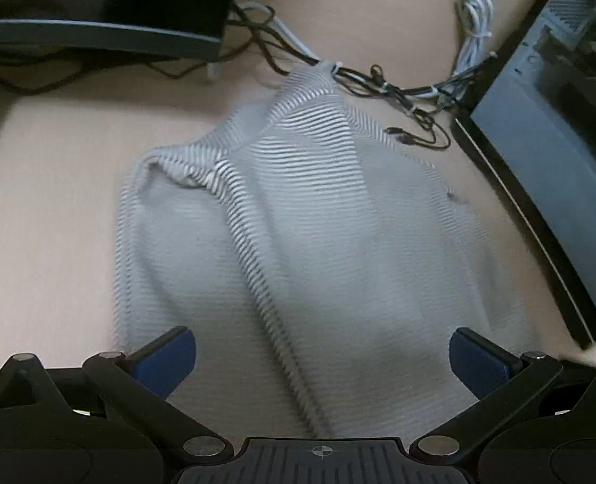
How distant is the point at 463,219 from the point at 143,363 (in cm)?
32.3

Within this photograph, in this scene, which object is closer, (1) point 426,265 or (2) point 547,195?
(1) point 426,265

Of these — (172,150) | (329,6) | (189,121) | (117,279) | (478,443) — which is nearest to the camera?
(478,443)

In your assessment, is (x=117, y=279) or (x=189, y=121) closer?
(x=117, y=279)

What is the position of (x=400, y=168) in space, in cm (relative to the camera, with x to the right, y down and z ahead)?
(9.2, -6.6, 35.1)

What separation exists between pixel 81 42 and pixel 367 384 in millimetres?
272

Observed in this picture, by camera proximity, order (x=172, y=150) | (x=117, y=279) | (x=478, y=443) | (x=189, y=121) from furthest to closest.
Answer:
(x=189, y=121) → (x=172, y=150) → (x=117, y=279) → (x=478, y=443)

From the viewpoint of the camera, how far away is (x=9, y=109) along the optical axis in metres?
0.265

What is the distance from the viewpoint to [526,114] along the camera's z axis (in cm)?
40.5

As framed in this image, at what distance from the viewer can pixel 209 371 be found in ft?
0.660

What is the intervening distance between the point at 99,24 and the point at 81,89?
131mm

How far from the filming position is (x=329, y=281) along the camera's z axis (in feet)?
0.809

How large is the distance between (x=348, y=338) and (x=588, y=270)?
0.283 metres

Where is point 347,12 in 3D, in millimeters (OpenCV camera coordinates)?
(56, -273, 422)

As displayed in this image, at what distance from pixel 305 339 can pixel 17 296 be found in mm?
168

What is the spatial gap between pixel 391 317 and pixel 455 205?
0.170 meters

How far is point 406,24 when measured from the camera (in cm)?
44.5

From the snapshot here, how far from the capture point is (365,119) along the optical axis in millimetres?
437

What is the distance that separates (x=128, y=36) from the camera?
0.702 feet

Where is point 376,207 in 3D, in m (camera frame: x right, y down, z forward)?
(0.060, -0.026, 0.305)

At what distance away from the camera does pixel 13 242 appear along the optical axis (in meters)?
0.205

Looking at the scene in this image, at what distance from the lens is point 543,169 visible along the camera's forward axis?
15.19 inches

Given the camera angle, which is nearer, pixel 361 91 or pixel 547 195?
pixel 547 195
